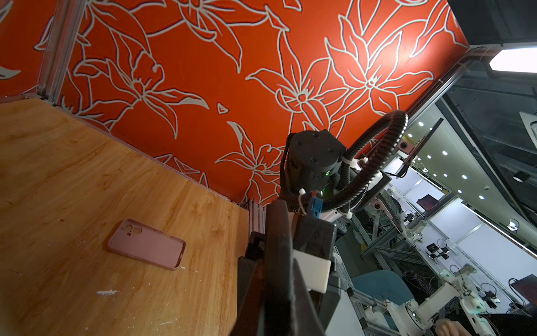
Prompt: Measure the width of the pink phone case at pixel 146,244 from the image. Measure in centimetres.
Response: about 7.4cm

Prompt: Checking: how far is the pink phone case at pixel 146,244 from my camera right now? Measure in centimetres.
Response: about 42.6cm

